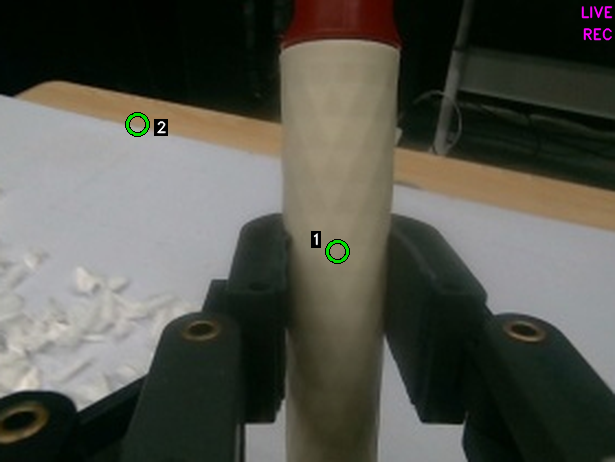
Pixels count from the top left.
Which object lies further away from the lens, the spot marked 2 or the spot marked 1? spot marked 2
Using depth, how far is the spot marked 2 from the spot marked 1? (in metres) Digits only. 0.54
